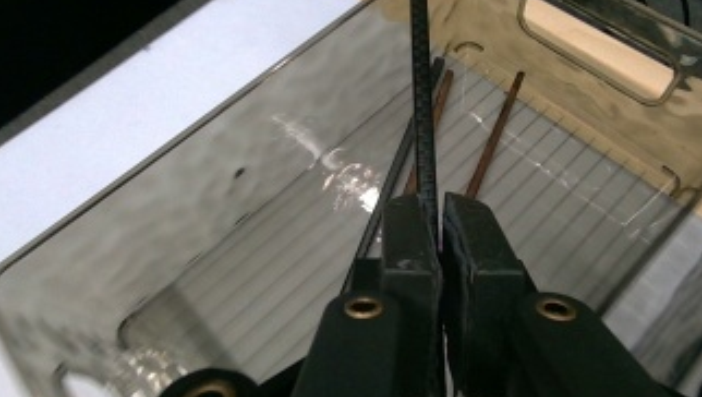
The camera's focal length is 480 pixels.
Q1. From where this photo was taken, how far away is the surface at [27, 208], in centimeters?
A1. That's 27.9 centimeters.

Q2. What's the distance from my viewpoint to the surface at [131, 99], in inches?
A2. The depth is 12.0 inches.

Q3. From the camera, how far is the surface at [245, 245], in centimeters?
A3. It's about 24.7 centimeters away.

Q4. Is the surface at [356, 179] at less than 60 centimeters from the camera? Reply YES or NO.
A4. YES

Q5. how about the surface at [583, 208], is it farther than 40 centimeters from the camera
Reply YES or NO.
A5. NO

